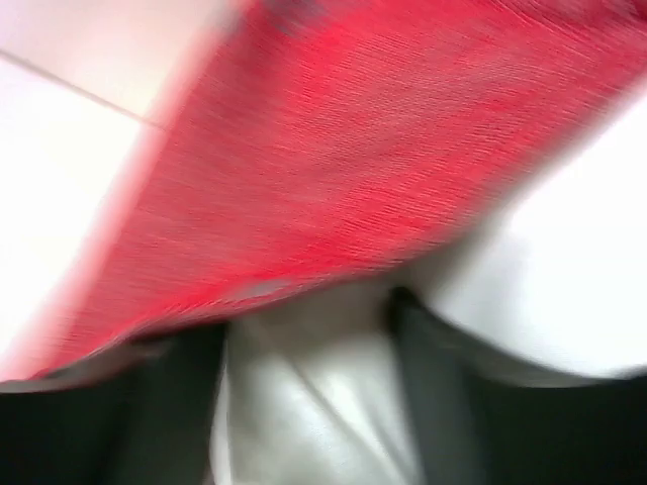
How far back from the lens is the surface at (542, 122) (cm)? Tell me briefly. The surface at (542, 122) sits about 13.8 centimeters away.
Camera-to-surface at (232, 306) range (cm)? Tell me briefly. Its depth is about 13.6 centimeters.
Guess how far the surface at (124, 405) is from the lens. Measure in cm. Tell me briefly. 7.1 centimeters from the camera.
